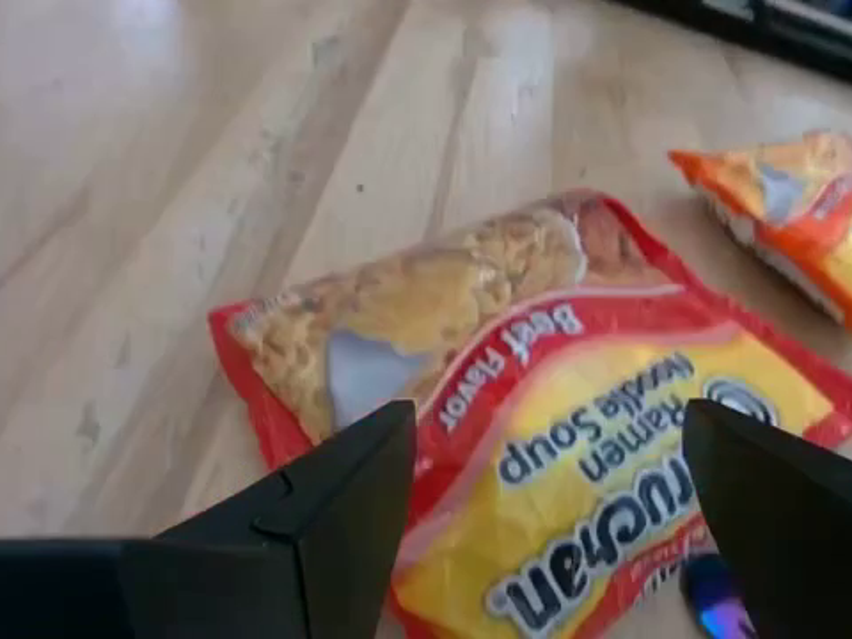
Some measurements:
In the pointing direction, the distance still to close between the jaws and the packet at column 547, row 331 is 43 mm.
